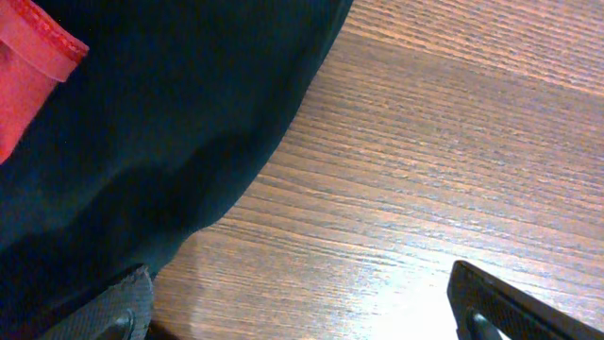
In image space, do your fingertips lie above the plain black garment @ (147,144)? No.
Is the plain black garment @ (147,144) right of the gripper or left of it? The side of the gripper that the plain black garment @ (147,144) is on is the left.
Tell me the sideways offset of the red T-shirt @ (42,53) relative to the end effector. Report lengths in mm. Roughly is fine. Taken left-right from the claw, the red T-shirt @ (42,53) is located 86 mm left.
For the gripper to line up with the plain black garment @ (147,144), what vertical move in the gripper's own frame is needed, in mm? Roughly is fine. In end-effector coordinates, the vertical delta from the gripper's pointing axis to the plain black garment @ (147,144) is 26 mm up.
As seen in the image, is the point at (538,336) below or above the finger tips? In the image, the point at (538,336) is below the finger tips.
